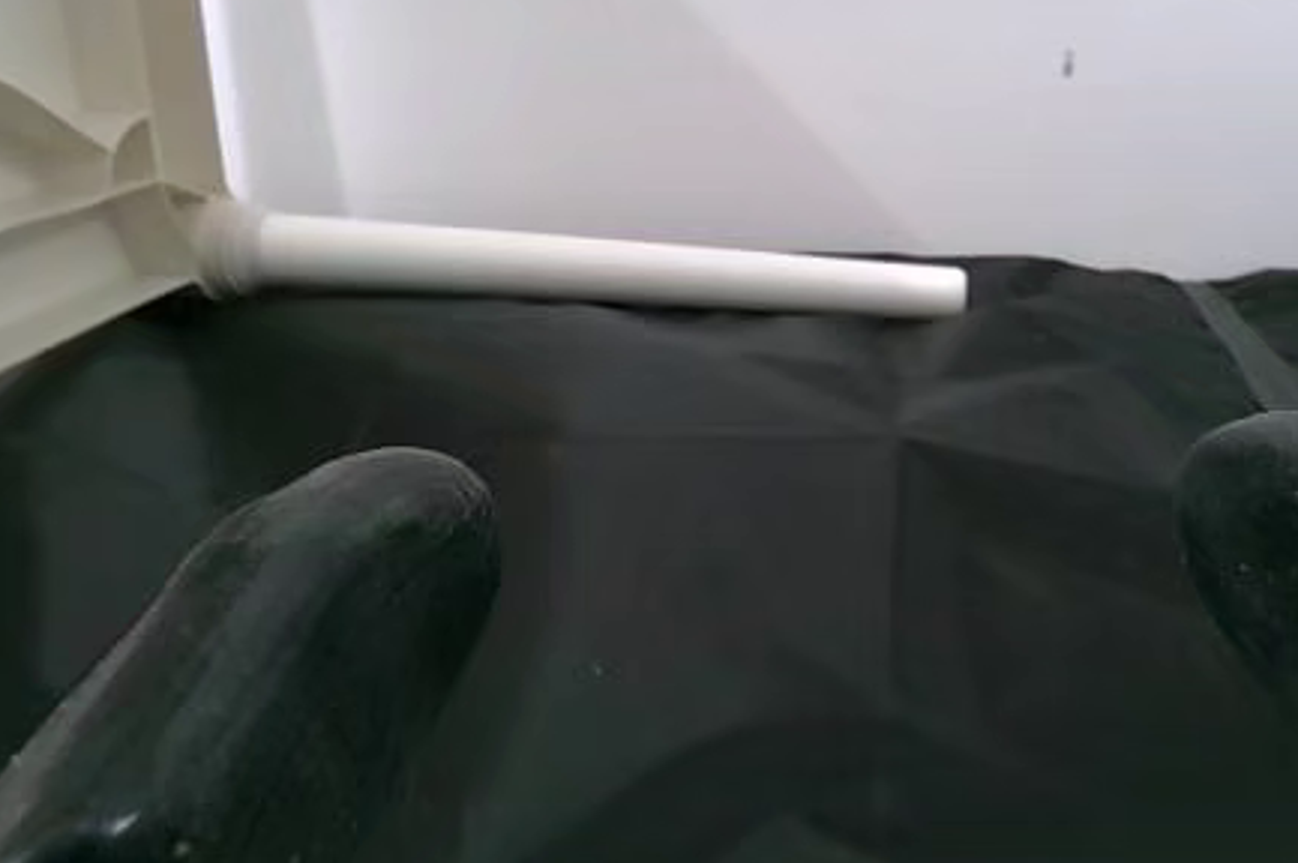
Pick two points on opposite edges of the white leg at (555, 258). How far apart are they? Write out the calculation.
True size ≈ 37.6 cm
Opposite edges: (195, 246), (962, 273)
Size in pixels = √((962 − 195)² + (273 − 246)²) = 767 px
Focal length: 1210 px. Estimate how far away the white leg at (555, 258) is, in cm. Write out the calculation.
Depth = focal length × true size ÷ size in pixels = 1210 × 37.6 ÷ 767 = 59.3 cm
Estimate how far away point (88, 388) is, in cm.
43.8
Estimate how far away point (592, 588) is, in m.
0.301
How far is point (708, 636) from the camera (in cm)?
27.9
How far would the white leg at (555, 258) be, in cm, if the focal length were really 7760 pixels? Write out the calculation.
Depth = focal length × true size ÷ size in pixels = 7760 × 37.6 ÷ 767 = 380.4 cm
